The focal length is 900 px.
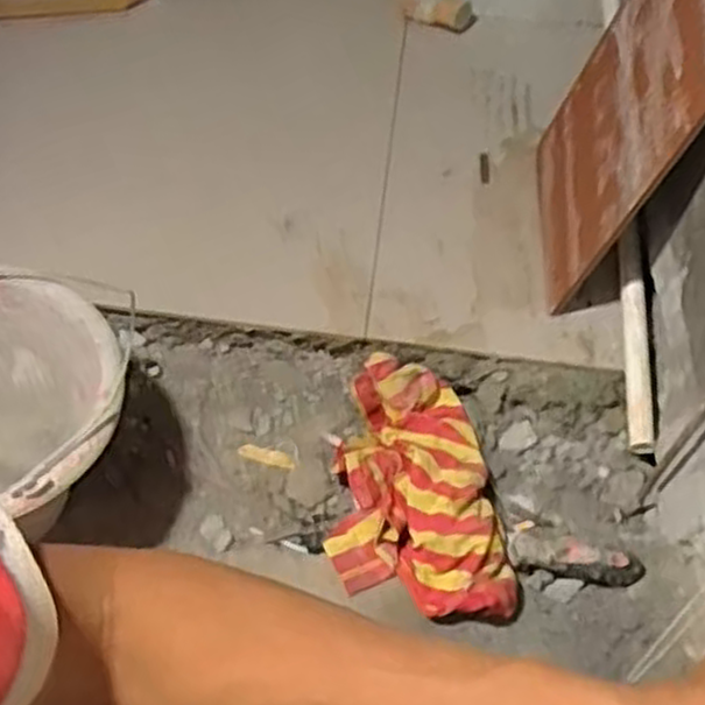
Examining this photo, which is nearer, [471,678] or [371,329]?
[471,678]

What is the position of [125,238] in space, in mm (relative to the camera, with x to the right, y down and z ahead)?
(-386, -193, 1515)

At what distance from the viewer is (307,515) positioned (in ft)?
2.768

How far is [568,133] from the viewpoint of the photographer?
38.23 inches

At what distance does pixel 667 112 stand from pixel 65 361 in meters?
0.564

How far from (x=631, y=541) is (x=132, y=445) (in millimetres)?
483

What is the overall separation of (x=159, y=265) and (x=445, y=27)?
70.0cm

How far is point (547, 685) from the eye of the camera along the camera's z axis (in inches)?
12.55

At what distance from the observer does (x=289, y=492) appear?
2.799 ft

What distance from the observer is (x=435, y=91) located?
115.0 centimetres

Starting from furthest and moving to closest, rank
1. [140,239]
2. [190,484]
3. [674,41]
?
1. [140,239]
2. [190,484]
3. [674,41]

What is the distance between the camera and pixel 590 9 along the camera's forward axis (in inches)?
45.31

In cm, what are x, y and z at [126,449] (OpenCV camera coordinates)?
(-22.3, 9.6, 87.6)

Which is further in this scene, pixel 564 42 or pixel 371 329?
pixel 564 42

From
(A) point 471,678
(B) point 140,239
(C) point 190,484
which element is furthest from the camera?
(B) point 140,239

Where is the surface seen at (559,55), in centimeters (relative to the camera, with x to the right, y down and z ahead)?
(26.0, -37.3, 114.5)

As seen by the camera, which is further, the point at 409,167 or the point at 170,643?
the point at 409,167

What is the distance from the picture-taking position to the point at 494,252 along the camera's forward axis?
0.994 metres

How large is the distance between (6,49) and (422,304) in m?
0.749

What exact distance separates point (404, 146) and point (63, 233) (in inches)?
27.64

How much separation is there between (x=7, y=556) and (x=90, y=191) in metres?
1.290

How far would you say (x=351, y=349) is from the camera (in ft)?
2.985

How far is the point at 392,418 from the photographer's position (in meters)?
0.853
